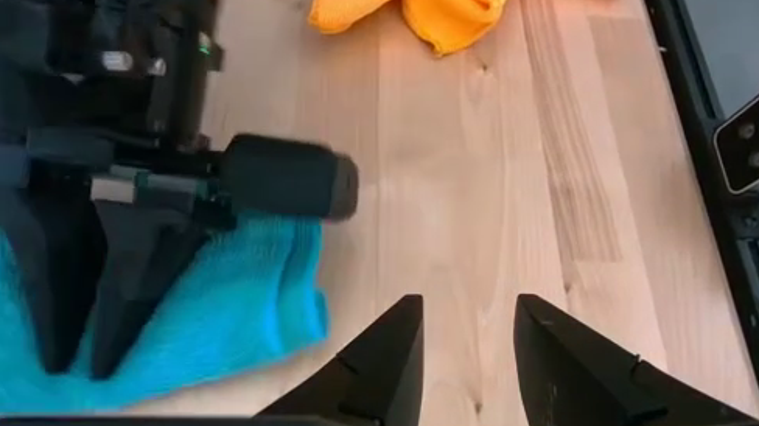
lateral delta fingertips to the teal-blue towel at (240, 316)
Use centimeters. Left by 9.2cm.
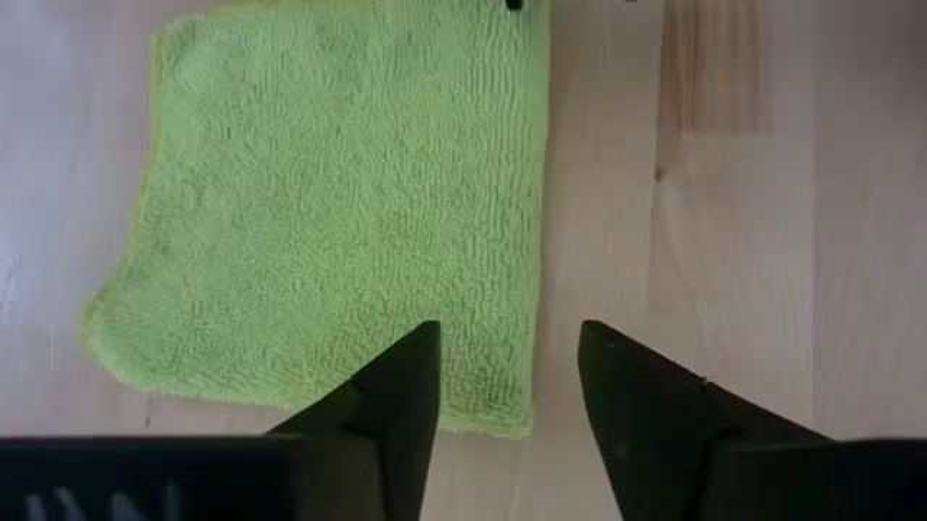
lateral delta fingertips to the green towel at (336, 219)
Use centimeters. Left by 5.9cm.
